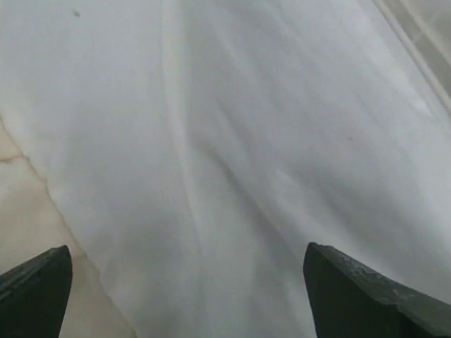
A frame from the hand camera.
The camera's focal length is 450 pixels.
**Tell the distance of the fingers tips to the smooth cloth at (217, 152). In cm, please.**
~4.9 cm

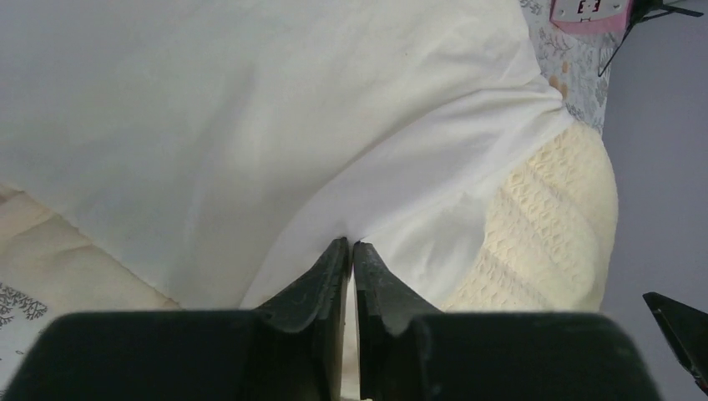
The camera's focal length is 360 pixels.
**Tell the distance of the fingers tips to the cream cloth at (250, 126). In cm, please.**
~11.7 cm

